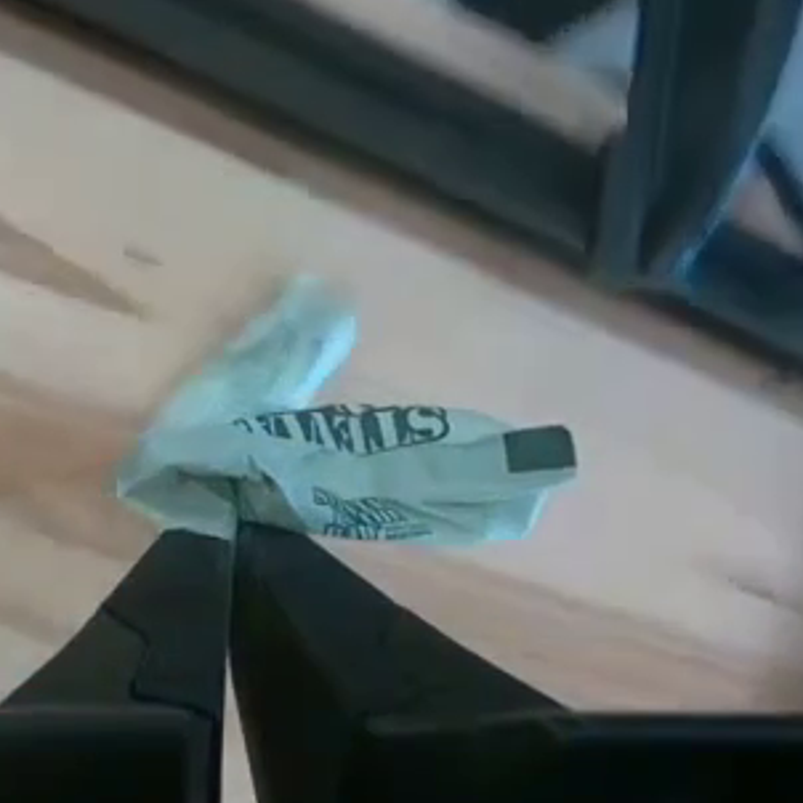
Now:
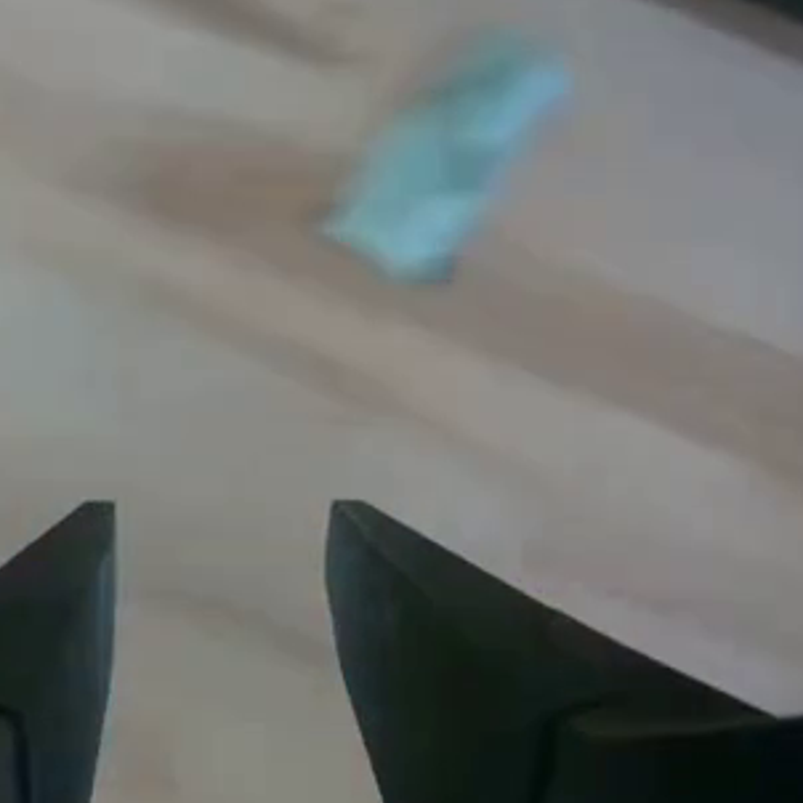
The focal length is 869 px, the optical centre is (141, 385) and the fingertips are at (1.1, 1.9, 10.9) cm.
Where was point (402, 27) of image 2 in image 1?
[208, 274]
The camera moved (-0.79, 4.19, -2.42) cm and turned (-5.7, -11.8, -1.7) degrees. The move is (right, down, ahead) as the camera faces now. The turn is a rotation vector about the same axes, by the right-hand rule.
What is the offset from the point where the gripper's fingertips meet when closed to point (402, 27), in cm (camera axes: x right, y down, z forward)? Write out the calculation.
Same point in image 1: (208, 274)
Lens distortion: small
With the camera's turn undone = (208, 274) rotated by (5.7, 11.8, 1.7) degrees = (402, 183)
Parallax in y = 183 - 27 = 156 px
Pixels from centre = 183 - 385 = -202 px
Depth = (focal length · move down - pixels from centre · move ahead) / parallax = (869 · 4.19 - (-202) · (-2.42)) / 156 = (3641.11 - 488.84) / 156 = 3152.27 / 156 = 20.2 cm
Right of the camera = (x - centre x) · depth / focal length = (402 - 141) · 20.2 / 869 = 6.1 cm
Down from the camera = (y - centre y) · depth / focal length = (27 - 385) · 20.2 / 869 = -8.3 cm
Offset = (right, down, depth) - fingertips = (6.1, -8.3, 20.2) - (1.1, 1.9, 10.9) = (5.0, -10.2, 9.3) cm
Would closing now pinch that exact spot? no
